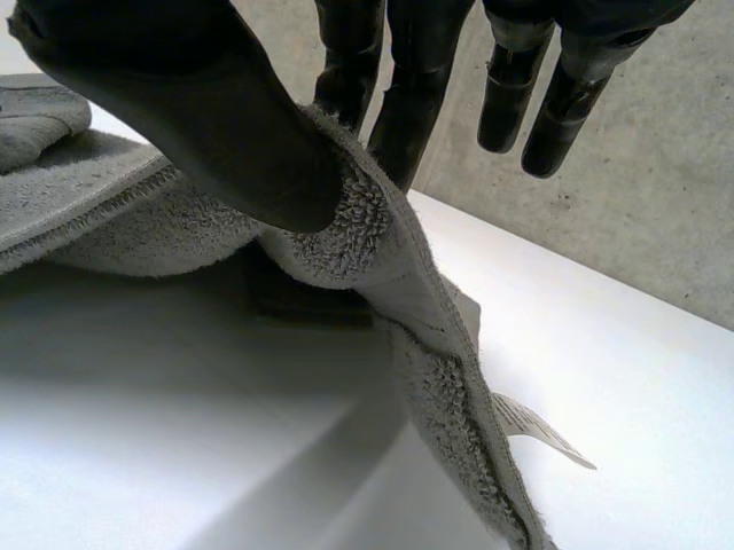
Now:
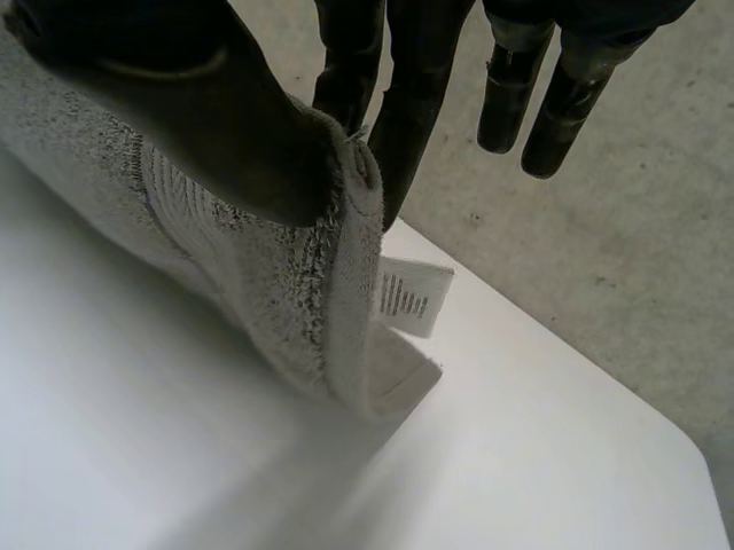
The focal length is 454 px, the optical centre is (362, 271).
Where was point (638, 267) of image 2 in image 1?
out of view
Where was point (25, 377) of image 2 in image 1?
[103, 445]
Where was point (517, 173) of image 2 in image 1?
[608, 137]
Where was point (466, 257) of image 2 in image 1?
[561, 244]
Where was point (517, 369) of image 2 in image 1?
[674, 359]
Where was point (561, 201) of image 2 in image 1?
[669, 156]
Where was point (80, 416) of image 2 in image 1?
[179, 490]
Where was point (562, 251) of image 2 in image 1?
[682, 214]
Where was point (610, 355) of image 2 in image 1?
out of view
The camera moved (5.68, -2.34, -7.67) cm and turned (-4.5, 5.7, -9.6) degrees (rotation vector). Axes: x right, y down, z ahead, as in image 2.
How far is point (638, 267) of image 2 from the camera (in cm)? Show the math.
Match in image 1: out of view, so can't triangulate
Depth by eye ≈ 62.4 cm
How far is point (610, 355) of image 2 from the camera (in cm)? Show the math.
Match in image 1: out of view, so can't triangulate
Depth by eye ≈ 66.5 cm
